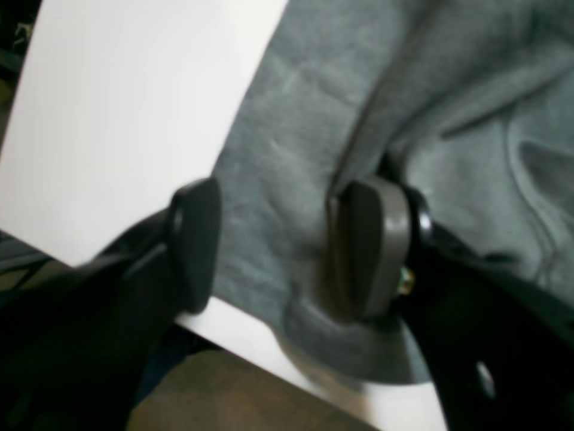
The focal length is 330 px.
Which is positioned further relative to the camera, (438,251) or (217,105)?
(217,105)

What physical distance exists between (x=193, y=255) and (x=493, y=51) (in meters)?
0.120

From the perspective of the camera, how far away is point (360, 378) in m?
0.122

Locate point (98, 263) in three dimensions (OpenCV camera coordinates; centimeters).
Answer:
(-4.0, 1.0, 6.9)

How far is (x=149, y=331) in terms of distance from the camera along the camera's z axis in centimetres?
8.0

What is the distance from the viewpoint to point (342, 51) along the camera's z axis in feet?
0.408

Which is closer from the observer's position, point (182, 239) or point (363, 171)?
point (182, 239)

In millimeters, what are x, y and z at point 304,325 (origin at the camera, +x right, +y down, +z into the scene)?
(7, 43, 127)

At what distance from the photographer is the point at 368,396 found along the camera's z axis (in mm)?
126

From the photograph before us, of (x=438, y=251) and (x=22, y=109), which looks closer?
(x=438, y=251)

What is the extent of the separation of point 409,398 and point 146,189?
13.7 centimetres

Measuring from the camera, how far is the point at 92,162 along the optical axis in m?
0.149

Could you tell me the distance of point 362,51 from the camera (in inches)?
4.83

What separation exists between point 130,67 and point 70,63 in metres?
0.032

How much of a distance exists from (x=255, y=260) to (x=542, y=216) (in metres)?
0.105

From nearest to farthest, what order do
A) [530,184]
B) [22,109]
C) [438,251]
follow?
[438,251], [530,184], [22,109]

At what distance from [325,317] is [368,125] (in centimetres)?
7.5

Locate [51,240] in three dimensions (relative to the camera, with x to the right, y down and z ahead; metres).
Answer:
(-0.114, 0.012, 0.156)

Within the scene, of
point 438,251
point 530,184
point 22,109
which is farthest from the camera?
point 22,109

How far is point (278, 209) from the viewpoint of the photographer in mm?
129

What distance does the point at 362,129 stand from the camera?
0.401ft

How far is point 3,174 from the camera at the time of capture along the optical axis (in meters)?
0.161

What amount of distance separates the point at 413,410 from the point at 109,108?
0.178 meters
